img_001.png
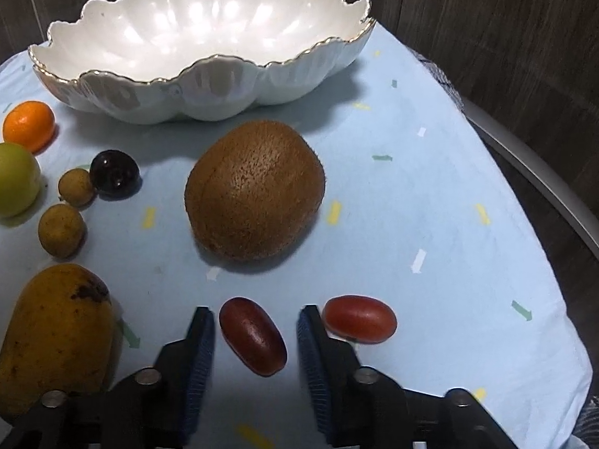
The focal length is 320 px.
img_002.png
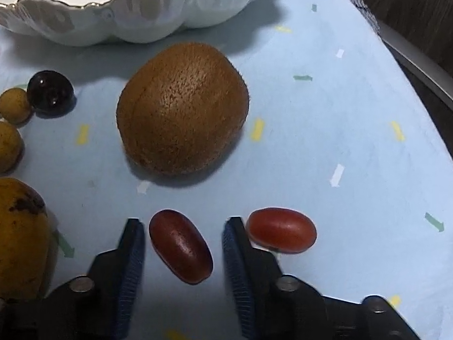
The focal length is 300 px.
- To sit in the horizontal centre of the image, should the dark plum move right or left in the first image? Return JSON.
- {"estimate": "right"}
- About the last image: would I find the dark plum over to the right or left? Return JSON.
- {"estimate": "left"}
